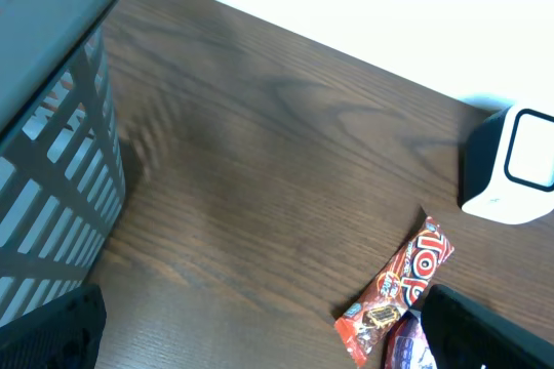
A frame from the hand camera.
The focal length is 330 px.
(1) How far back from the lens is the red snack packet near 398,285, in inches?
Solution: Approx. 13.7 inches
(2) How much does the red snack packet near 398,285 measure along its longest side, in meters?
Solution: Approx. 0.162 meters
